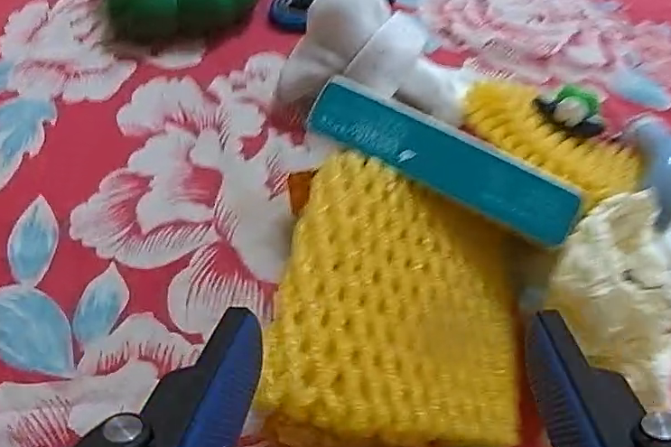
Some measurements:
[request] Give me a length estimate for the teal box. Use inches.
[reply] 3.5
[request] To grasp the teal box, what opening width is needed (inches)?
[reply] 0.8
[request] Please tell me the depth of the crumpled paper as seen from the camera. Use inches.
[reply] 5.5
